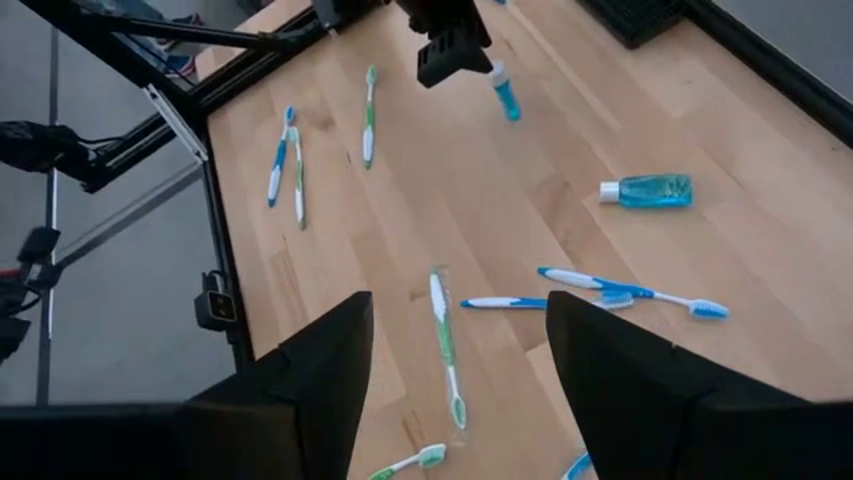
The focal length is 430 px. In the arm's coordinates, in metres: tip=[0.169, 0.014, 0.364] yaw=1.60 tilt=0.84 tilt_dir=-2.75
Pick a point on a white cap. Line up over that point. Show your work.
White cap: at (608, 191)
Spot straight below the gripper: (574, 394)
Error right in the image ≈ 0.065 m
Error up in the image ≈ 0.212 m
Image right, in the arm's axes = (cos(yaw), sin(yaw)) = (cos(1.60), sin(1.60)) = (-0.029, 1.000)
Image up, in the arm's axes = (-sin(yaw), cos(yaw)) = (-1.000, -0.029)
Move = error right · image right + error up · image up = 0.065 · (-0.029, 1.000) + 0.212 · (-1.000, -0.029) = (-0.214, 0.059) m
Goal = tip + move = (0.169, 0.014) + (-0.214, 0.059) = (-0.045, 0.073) m
Length of the move = √((-0.214)² + 0.059²) = 0.222 m
Lined up before moving (within 0.02 m)? 0.222 ≥ 0.02, so no
